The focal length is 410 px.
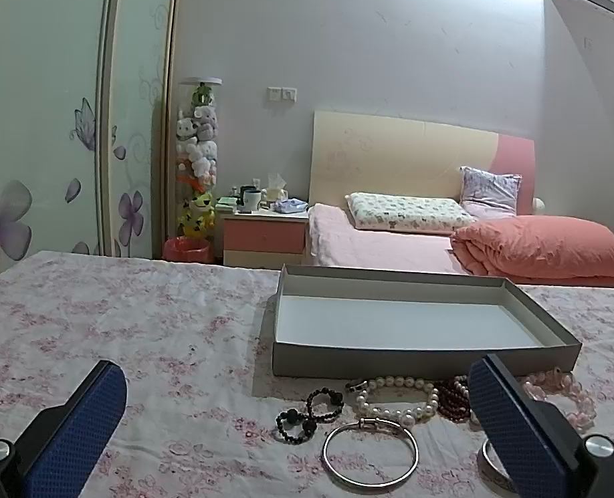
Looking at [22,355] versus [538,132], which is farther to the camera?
[538,132]

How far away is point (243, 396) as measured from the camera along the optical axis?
1.070 feet

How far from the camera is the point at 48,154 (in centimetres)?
113.8

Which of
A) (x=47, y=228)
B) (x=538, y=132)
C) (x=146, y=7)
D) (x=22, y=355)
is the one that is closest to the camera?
(x=22, y=355)

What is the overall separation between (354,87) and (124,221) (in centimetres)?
150.8

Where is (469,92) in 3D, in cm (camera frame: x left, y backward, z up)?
(-104.1, -235.1, 99.0)

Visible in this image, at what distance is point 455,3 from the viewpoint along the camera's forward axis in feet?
7.166

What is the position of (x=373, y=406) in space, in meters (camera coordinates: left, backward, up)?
(-0.056, -0.325, -0.131)

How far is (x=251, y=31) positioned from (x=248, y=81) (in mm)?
321

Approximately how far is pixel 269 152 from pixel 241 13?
35.07 inches

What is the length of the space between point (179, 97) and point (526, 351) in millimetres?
2323

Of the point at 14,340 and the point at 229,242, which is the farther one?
the point at 229,242

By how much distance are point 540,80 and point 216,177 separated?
2277mm

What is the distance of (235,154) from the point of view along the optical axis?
2402mm

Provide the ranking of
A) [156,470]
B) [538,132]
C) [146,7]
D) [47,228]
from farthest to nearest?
1. [538,132]
2. [146,7]
3. [47,228]
4. [156,470]

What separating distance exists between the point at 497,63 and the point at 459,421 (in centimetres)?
266.2

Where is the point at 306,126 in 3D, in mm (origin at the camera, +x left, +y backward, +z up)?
(0, -2378, 729)

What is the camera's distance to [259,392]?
0.334 meters

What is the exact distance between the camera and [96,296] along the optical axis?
46.9 centimetres

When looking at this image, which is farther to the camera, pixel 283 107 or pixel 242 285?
pixel 283 107

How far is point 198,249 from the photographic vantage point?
2.171 meters

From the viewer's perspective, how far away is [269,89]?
2.308 metres

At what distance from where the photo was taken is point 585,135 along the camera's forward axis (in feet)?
8.029
